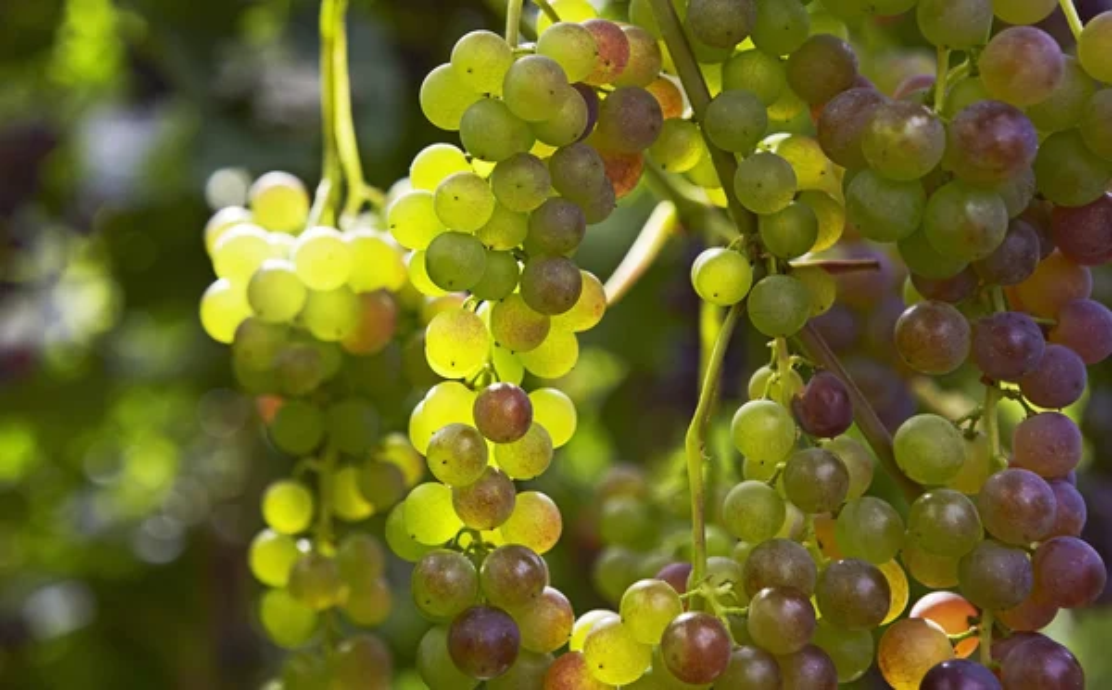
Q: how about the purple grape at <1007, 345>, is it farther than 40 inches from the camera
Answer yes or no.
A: no
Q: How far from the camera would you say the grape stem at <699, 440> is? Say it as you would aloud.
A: eighteen inches
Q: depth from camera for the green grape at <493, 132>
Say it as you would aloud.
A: eighteen inches
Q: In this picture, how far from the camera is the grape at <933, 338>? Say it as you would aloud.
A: eighteen inches
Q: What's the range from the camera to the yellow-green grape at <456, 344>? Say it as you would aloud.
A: eighteen inches
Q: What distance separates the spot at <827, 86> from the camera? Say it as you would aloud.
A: nineteen inches
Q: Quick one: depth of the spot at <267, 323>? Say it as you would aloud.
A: twenty-two inches
